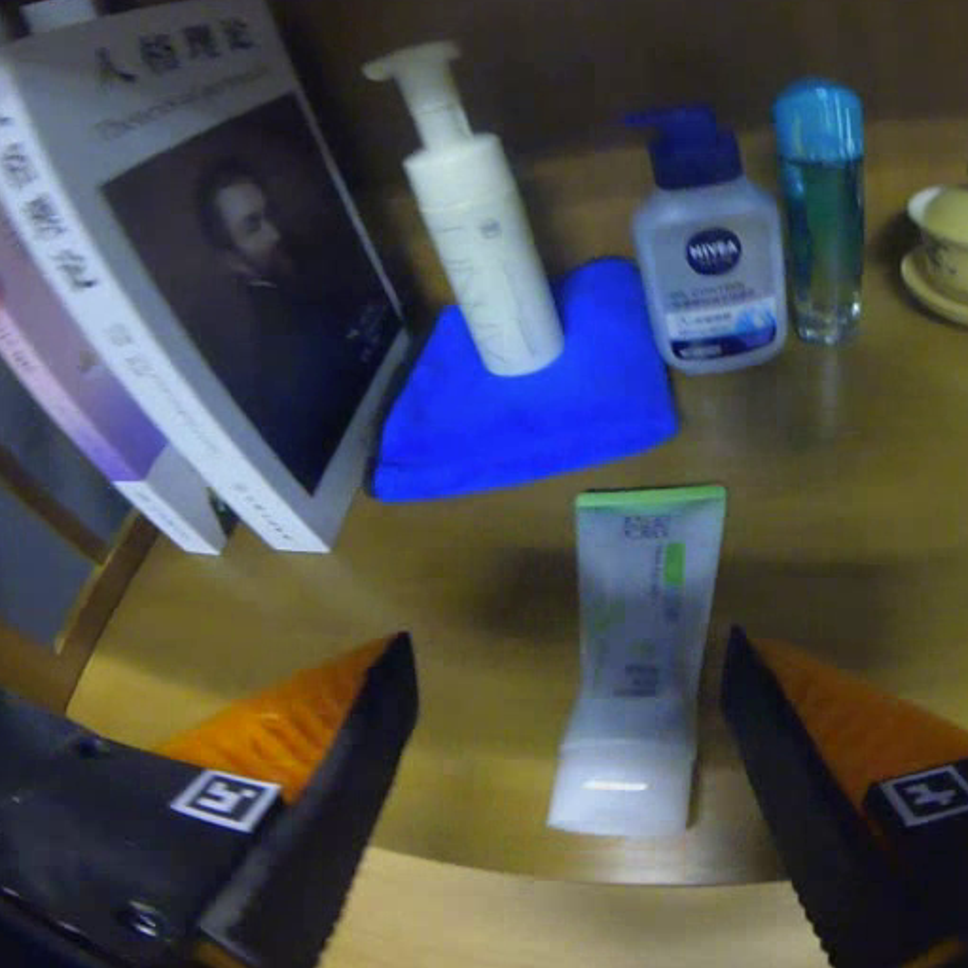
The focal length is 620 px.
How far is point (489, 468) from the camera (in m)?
0.259
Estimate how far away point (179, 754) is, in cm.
7.5
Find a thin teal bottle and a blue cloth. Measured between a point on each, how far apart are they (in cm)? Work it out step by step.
Thin teal bottle: at (821, 131), depth ≈ 19.9 cm
Blue cloth: at (484, 430), depth ≈ 25.9 cm
Offset across the image ≈ 18.4 cm
Depth offset = 25.9 − 19.9 = 6.0 cm
Distance = √(offset across the image² + depth offset²) = √(18.4² + 6.0²) = 19.4 cm
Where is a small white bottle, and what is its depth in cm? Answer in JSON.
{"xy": [459, 175], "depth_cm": 23.2}
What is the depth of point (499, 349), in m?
0.286
